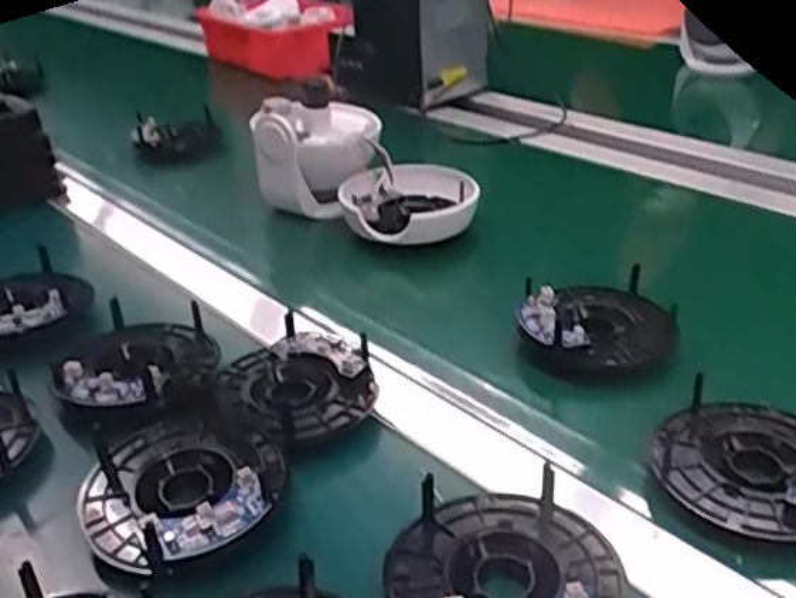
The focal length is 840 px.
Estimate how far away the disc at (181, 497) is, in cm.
41.6
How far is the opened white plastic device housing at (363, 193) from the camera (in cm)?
74.6
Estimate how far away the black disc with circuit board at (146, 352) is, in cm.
51.4
